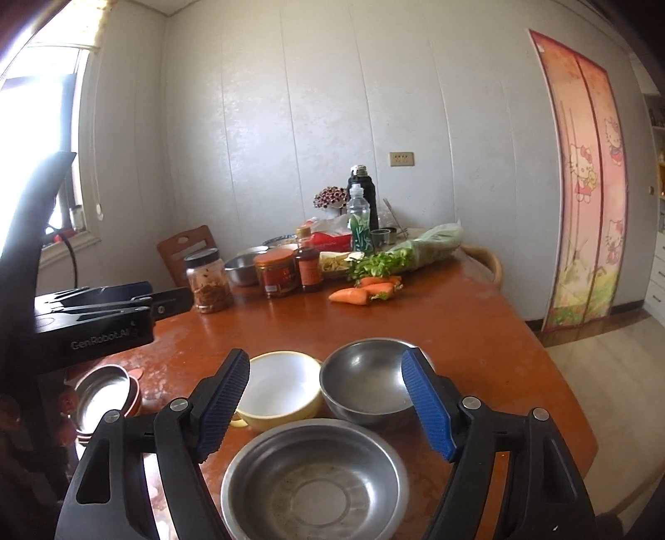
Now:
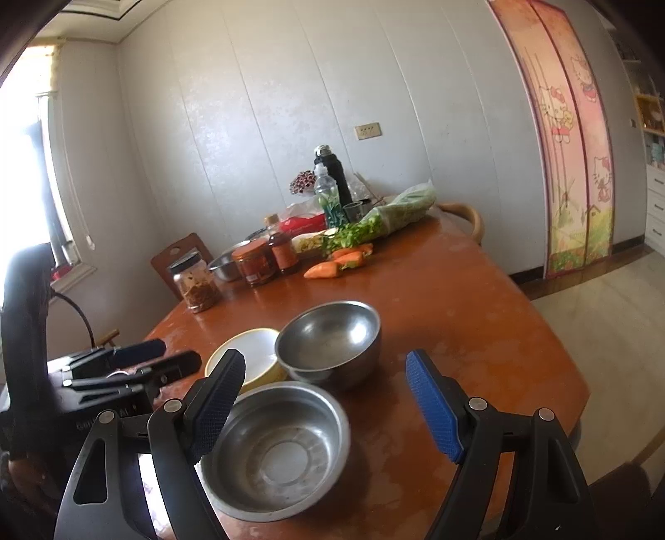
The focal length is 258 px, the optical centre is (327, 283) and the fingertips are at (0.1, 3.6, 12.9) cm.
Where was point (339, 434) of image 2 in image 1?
[397, 482]
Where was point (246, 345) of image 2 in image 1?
[273, 368]
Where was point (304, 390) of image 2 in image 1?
[351, 430]
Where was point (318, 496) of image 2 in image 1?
out of view
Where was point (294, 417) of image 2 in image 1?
[332, 455]
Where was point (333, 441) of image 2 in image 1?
[378, 485]
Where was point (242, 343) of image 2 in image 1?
[269, 365]
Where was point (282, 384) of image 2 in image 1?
[326, 422]
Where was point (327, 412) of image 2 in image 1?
[376, 455]
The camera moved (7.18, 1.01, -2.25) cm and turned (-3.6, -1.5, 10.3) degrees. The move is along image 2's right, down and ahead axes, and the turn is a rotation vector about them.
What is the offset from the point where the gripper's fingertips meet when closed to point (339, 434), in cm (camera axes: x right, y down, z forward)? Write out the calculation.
In image 1: (397, 482)
Lens distortion: too large to triangulate
Depth ≈ 17.8 cm
Right of the camera ≈ 1.0 cm
Down from the camera ≈ 11.9 cm
From the fingertips = (right, down, depth) - fingertips = (1.0, 11.9, 17.8) - (0.1, 3.6, 12.9) = (0.9, 8.3, 4.9) cm
Would closing now pinch that exact spot? no
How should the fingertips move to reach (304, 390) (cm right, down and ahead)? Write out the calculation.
In image 1: (351, 430)
Lens distortion: too large to triangulate
Depth ≈ 22.9 cm
Right of the camera ≈ -2.1 cm
Down from the camera ≈ 10.1 cm
From the fingertips = (right, down, depth) - fingertips = (-2.1, 10.1, 22.9) - (0.1, 3.6, 12.9) = (-2.2, 6.5, 10.0) cm
Would closing now pinch that exact spot? no
